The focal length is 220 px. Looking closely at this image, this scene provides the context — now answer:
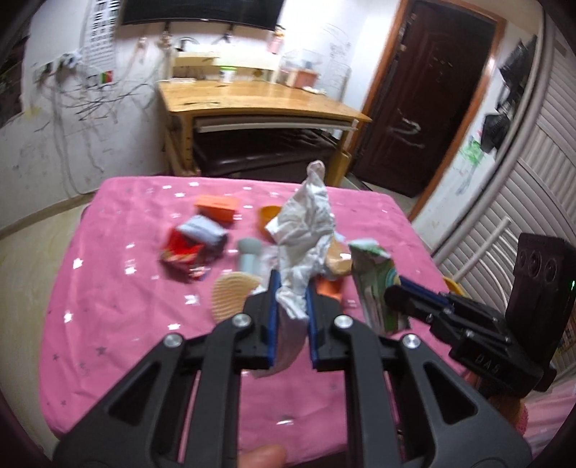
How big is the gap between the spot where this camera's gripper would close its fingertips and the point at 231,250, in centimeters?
15.5

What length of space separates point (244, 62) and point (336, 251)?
4.730 ft

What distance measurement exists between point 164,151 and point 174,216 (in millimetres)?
1315

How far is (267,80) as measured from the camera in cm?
134.1

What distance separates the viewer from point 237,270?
23.0cm

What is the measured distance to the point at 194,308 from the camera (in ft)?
0.655

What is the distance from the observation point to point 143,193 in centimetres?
28.9

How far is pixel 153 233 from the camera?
24.8 centimetres

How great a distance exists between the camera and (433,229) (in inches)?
58.31

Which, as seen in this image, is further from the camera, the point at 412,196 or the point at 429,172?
the point at 412,196

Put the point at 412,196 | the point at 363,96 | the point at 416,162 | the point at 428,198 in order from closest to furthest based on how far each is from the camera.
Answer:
the point at 428,198, the point at 363,96, the point at 416,162, the point at 412,196

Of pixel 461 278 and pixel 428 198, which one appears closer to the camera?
pixel 461 278

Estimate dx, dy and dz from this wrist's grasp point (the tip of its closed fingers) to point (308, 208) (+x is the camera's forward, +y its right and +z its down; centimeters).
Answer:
(-0.8, 0.9, -4.5)

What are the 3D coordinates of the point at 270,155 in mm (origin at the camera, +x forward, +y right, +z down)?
(1061, -104, -354)

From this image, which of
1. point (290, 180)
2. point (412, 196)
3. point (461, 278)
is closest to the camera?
point (461, 278)

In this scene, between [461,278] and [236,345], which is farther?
[461,278]

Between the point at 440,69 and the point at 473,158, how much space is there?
985 mm

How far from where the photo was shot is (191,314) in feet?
0.638

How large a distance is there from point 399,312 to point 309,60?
1.766 meters

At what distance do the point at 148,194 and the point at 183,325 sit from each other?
219 mm

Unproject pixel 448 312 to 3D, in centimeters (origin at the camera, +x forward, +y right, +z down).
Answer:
(11.6, 10.7, 5.8)

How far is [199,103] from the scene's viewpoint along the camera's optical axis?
2.240ft

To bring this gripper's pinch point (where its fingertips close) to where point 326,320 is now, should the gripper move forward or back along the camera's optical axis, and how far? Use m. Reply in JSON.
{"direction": "back", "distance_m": 0.051}

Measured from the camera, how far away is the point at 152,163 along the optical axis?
1274 millimetres

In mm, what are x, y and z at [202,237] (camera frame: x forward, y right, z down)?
(239, -102, 12)

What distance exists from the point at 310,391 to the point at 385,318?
99 millimetres

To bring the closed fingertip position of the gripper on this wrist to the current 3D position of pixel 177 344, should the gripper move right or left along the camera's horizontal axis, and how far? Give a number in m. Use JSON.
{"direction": "left", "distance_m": 0.039}
